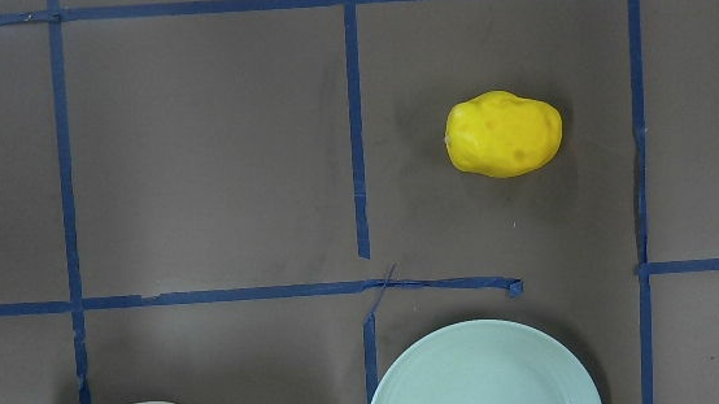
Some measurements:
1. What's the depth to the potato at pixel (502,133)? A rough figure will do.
Approx. 0.45m
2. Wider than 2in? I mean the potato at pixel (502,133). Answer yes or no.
Yes
